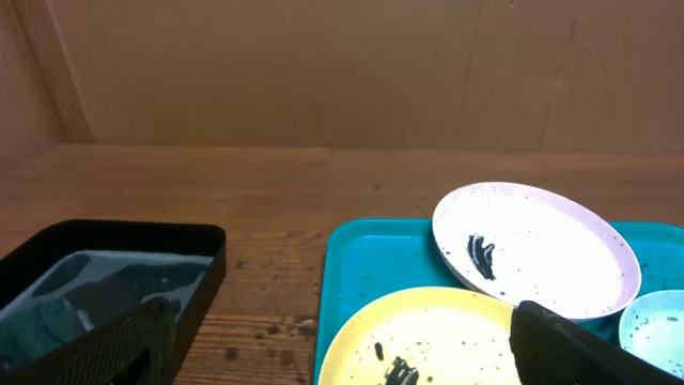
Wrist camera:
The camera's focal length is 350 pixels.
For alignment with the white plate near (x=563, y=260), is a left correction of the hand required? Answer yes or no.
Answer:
No.
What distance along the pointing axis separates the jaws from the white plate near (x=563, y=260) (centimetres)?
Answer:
Roughly 21.1 centimetres ahead of the tips.
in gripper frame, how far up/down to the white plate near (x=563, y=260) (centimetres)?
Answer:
Shift 14.0 centimetres down.
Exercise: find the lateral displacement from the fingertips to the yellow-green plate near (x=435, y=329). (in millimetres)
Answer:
That's 74 millimetres right.
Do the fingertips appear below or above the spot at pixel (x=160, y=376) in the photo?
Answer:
The fingertips appear above the spot at pixel (x=160, y=376) in the photo.
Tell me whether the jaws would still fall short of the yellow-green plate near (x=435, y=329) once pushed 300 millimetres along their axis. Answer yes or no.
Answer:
No.
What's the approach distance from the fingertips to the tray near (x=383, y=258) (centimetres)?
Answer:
22.1 centimetres from the fingertips.
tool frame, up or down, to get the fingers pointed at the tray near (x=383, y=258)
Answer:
It's down in the gripper's frame.
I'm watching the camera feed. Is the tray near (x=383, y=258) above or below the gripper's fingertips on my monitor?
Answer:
In the image, the tray near (x=383, y=258) is above the gripper's fingertips.
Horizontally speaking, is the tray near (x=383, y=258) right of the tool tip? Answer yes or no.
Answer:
Yes.
